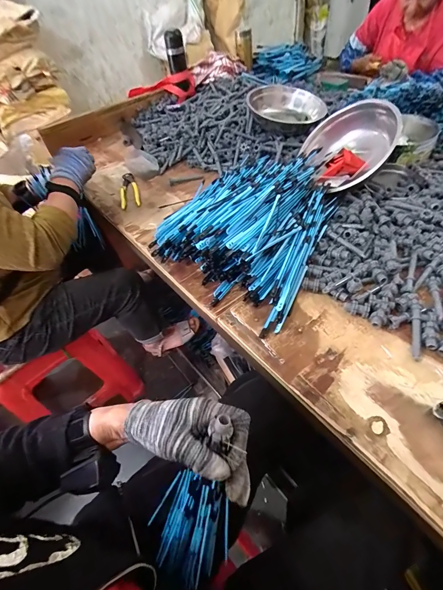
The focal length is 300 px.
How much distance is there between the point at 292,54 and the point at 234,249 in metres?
1.334

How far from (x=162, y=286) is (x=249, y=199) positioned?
98.0 cm

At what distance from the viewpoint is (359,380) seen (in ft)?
1.380

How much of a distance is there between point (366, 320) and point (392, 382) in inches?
4.12

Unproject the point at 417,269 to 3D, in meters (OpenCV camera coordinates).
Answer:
(0.353, -0.047, 0.532)

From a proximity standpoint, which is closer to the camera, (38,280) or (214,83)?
(38,280)

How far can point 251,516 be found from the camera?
1000mm

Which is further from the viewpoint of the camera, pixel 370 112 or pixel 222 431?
pixel 370 112

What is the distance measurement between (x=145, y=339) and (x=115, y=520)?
639 millimetres

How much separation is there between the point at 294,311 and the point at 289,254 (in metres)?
0.106

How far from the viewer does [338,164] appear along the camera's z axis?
25.40 inches

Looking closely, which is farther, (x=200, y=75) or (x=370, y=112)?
(x=200, y=75)

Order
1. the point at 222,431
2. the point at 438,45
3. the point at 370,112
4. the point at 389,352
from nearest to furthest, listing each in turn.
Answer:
1. the point at 222,431
2. the point at 389,352
3. the point at 370,112
4. the point at 438,45

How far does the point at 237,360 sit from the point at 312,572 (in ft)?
2.249

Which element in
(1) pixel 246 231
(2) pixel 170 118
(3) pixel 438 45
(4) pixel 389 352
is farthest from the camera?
(3) pixel 438 45

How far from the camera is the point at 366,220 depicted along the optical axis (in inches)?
23.27

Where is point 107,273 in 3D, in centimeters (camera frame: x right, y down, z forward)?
(-32.9, -6.3, 85.5)

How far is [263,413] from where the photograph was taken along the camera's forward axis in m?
0.545

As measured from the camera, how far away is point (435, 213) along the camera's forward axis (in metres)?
0.583

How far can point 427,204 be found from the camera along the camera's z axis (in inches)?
23.94

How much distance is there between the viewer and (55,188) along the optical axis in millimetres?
667

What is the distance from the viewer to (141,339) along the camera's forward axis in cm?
106.3

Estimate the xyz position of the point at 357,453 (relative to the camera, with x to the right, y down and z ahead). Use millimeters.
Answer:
(169, 198, 369)
